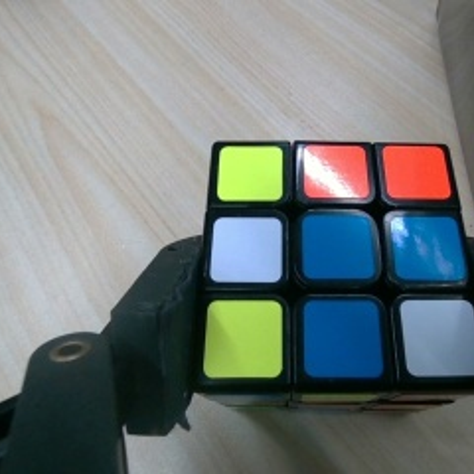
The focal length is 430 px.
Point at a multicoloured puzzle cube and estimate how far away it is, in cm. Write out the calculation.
Position in the image: (340, 320)
Endpoints: (204, 276), (469, 276)
Size in the image = 469 − 204 = 265 px
Actual size ≈ 5.3 cm
Depth = focal length × actual size ÷ size in the image = 430 × 5.3 ÷ 265 = 8.6 cm
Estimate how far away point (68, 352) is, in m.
0.065
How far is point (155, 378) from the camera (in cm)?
6.8
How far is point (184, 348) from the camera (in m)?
0.077
